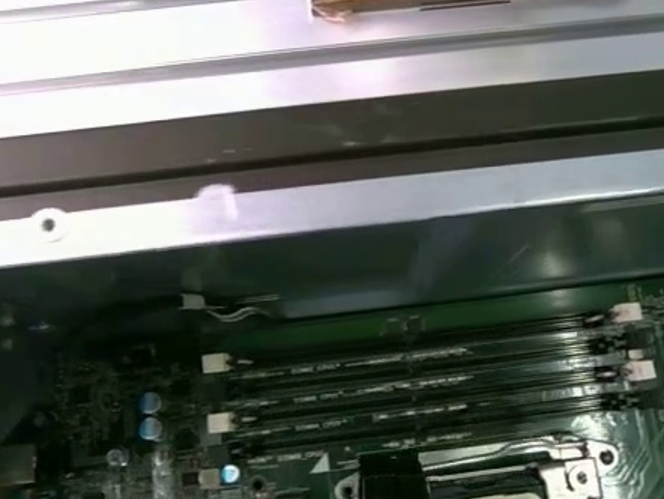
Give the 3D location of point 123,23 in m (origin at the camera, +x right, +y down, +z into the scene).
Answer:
(-0.098, -0.106, 0.282)

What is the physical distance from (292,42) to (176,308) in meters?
0.152

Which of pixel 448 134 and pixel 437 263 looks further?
pixel 437 263

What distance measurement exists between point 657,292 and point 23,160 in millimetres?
223

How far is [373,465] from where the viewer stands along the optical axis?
0.135m

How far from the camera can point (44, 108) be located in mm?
270

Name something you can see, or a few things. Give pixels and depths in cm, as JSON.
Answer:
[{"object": "case wall", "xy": [361, 202], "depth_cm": 8.2}, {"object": "socket", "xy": [549, 483], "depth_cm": 20.4}]

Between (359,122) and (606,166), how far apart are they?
0.035 metres

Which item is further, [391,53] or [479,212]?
[391,53]

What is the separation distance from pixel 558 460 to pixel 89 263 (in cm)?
18.2

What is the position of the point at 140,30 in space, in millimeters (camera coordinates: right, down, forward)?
(-89, -102, 281)

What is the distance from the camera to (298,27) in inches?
11.03

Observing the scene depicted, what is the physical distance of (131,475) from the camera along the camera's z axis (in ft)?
0.709

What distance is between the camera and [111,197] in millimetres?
83

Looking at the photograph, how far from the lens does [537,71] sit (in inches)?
10.66

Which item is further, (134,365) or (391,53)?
(391,53)

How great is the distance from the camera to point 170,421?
0.723 ft

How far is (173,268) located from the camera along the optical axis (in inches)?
5.99
